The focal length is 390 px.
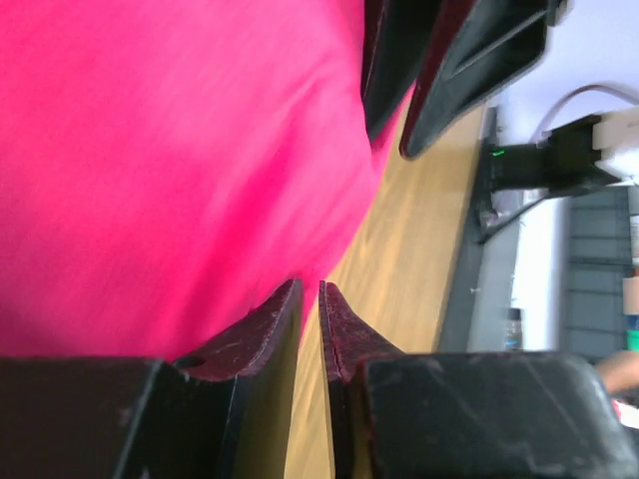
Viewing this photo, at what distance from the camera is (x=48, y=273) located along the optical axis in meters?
0.089

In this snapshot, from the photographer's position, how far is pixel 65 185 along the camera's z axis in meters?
0.092

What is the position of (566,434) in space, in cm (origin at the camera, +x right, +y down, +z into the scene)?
(1.9, 1.5, 3.0)

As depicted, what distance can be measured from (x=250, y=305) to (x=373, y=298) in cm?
11.5

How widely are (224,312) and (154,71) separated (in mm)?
75

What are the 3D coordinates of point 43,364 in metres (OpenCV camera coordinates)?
(-0.024, 0.010, 0.034)

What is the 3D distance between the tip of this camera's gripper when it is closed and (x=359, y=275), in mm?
72

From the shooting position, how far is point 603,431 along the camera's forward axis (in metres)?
0.030

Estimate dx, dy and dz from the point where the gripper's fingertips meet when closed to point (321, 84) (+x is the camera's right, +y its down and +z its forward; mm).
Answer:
(6, -85, 18)

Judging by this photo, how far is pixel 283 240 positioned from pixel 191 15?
0.079 metres

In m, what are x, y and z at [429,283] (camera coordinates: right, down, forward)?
(0.093, 0.034, 0.339)

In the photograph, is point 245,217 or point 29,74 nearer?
point 29,74

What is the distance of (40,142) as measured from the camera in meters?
0.088

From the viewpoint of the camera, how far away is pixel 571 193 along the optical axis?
474mm

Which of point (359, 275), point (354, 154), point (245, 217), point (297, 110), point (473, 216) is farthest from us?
point (473, 216)

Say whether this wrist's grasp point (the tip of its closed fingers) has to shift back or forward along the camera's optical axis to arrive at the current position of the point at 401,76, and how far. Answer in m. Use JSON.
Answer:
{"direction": "forward", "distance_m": 0.025}

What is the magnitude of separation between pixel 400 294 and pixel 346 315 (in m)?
0.180

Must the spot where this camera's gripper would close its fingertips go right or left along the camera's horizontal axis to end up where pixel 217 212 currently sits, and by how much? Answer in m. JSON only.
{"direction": "left", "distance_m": 0.028}

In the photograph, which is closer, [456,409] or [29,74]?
[456,409]

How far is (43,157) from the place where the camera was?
88 mm

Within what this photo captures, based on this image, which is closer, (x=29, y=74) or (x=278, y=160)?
(x=29, y=74)

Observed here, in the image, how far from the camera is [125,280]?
0.340 feet

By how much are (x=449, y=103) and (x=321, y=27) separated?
0.065 meters

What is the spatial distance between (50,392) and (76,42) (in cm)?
9.3

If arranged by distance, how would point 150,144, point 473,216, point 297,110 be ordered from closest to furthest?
point 150,144 → point 297,110 → point 473,216

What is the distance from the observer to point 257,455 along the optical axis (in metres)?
0.070

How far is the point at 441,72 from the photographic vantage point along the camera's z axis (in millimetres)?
164
